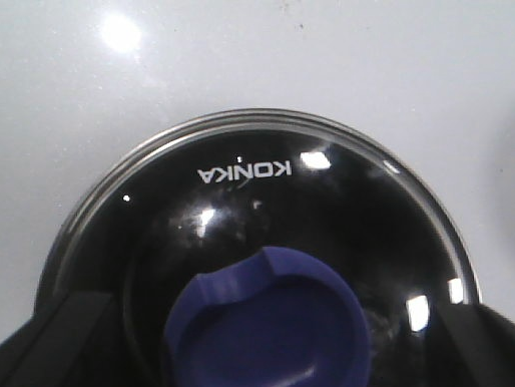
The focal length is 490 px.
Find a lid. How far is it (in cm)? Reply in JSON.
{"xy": [224, 185], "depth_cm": 18.5}
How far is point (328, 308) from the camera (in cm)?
14.5
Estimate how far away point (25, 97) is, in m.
0.28
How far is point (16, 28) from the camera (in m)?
0.29
